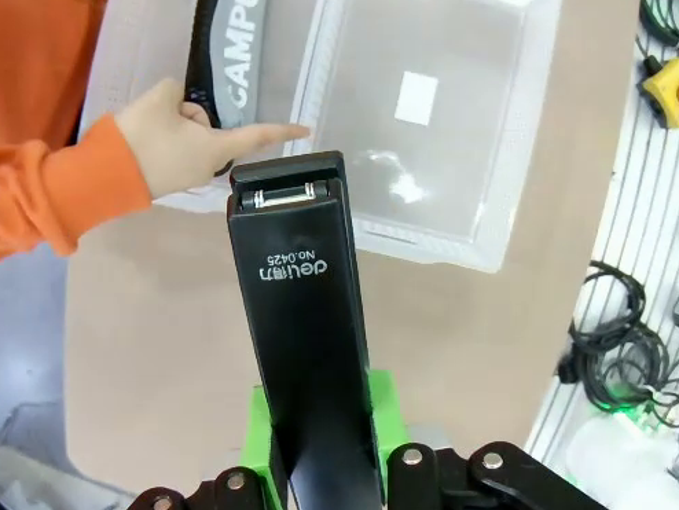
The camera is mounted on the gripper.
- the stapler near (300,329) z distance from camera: 0.127 m
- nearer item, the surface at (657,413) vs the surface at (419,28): the surface at (419,28)
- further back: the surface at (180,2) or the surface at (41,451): the surface at (41,451)
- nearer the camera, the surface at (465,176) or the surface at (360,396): the surface at (360,396)
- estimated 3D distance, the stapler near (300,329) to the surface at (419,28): 0.460 m
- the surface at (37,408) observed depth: 1.327 m
